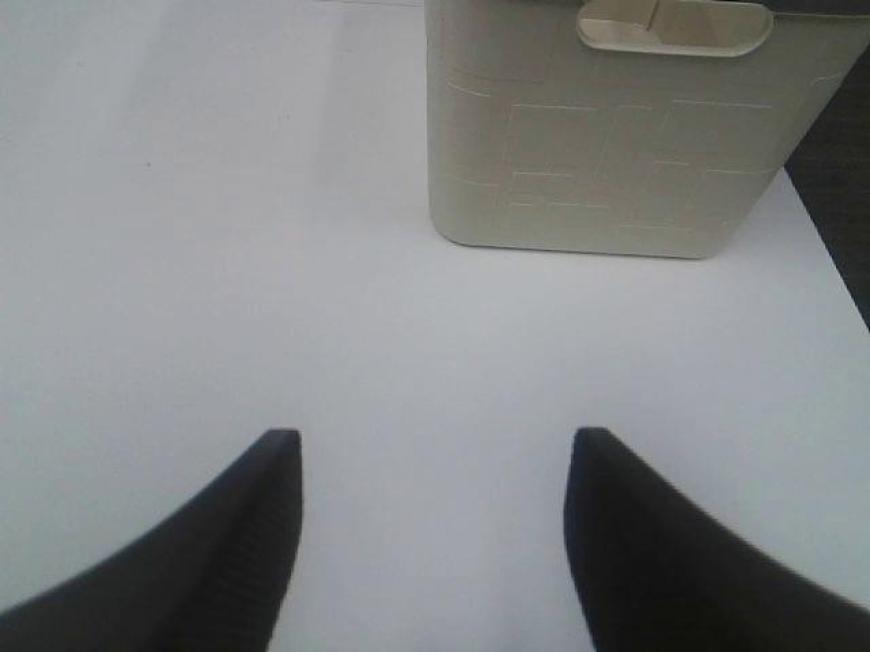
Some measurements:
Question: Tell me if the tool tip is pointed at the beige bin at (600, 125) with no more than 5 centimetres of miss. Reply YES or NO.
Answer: NO

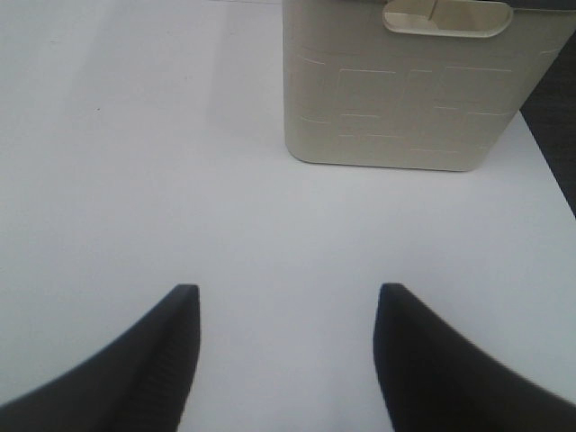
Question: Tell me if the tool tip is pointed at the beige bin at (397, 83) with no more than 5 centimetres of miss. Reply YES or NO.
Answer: NO

